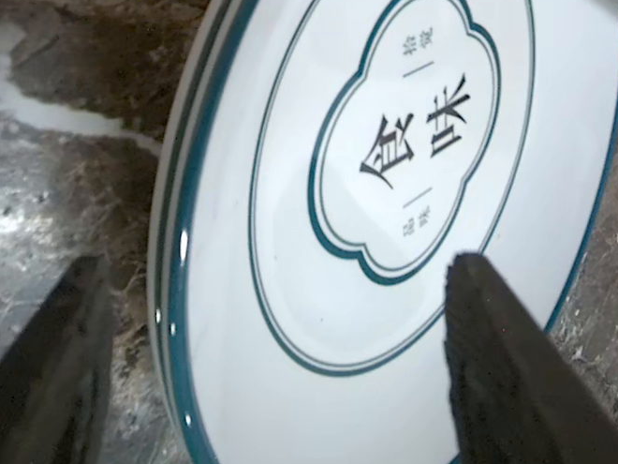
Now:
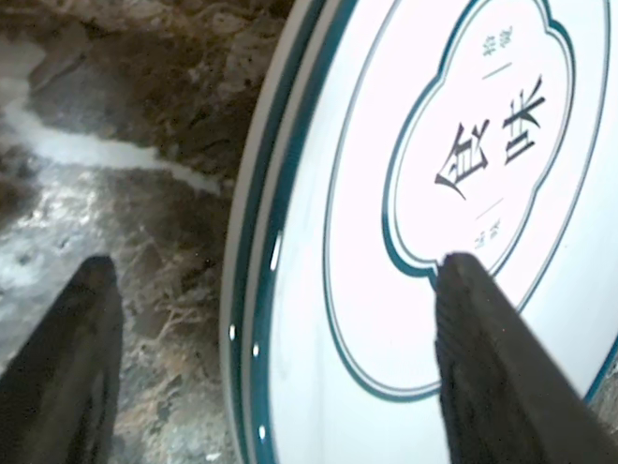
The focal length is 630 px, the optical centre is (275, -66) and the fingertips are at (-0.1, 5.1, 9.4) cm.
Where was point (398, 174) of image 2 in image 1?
[323, 161]
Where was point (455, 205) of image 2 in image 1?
[382, 193]
